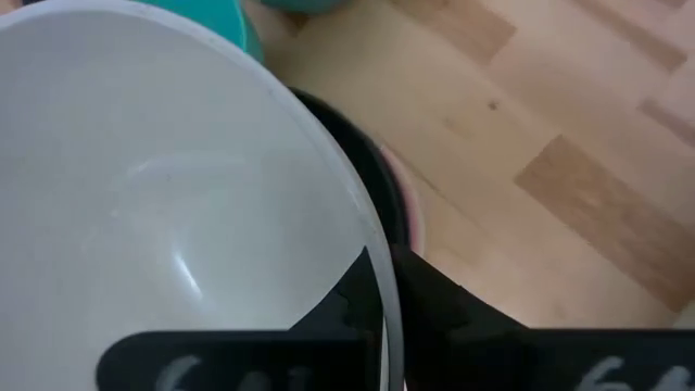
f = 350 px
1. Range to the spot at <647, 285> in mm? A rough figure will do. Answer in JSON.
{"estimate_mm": 235}
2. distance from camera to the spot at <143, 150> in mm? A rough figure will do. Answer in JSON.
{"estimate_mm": 137}
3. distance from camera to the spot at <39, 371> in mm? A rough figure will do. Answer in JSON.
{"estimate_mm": 138}
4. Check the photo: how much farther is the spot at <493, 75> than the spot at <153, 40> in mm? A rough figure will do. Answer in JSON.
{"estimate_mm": 164}
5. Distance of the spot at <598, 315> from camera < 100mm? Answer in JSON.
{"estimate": false}
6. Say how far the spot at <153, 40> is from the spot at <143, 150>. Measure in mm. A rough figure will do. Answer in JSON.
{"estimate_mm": 47}
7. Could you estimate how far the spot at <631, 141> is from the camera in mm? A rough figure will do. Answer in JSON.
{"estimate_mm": 241}
